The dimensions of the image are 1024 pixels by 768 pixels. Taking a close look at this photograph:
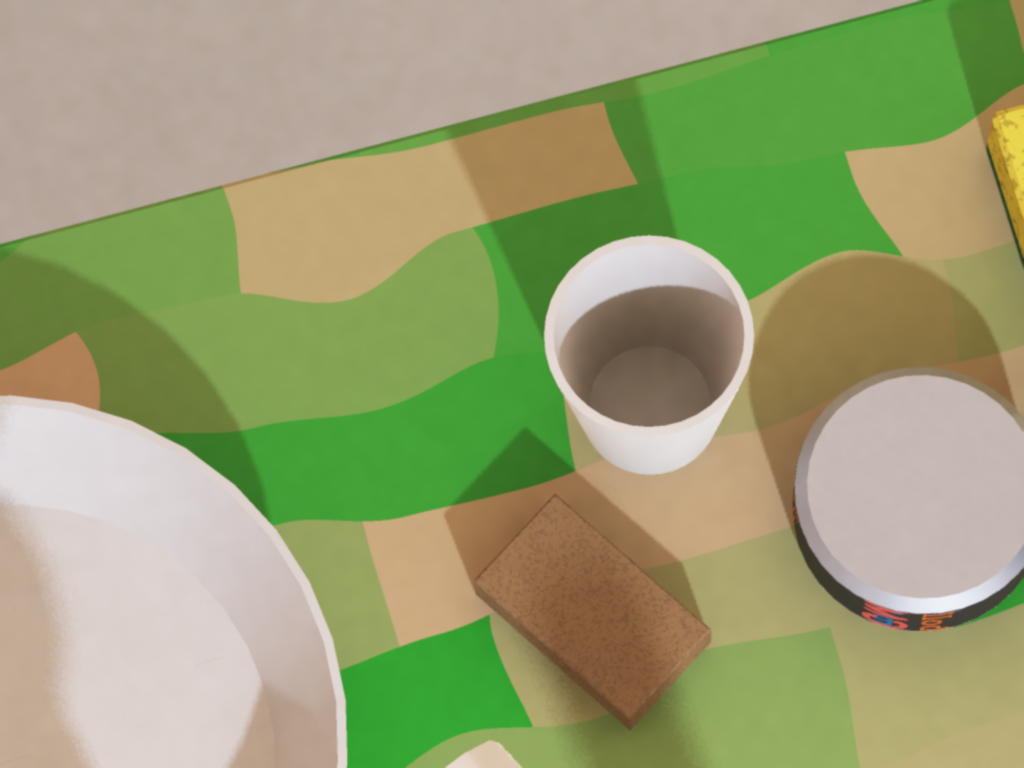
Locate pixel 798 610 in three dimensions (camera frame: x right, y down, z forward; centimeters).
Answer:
(9.7, 7.7, 145.9)

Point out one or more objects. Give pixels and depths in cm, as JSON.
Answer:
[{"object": "cup", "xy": [649, 349], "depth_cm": 148.2}, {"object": "box", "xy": [592, 611], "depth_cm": 144.1}]

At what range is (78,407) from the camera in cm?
144.1

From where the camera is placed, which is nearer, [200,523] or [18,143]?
[200,523]

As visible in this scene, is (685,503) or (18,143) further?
(18,143)

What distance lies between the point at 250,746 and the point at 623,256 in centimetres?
20.9

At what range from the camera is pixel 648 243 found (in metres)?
1.41

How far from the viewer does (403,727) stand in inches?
57.18

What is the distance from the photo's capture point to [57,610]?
146.4 cm

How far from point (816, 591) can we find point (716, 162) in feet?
0.52

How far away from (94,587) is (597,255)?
0.693 ft

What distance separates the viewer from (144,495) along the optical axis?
1455 millimetres

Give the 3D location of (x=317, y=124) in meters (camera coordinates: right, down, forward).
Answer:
(-0.104, -0.139, 2.311)

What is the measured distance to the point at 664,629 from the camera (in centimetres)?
143.8

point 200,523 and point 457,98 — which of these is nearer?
point 200,523

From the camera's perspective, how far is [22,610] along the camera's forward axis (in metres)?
1.46

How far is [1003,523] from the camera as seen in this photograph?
1429 mm

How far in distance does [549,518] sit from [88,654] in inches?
6.42
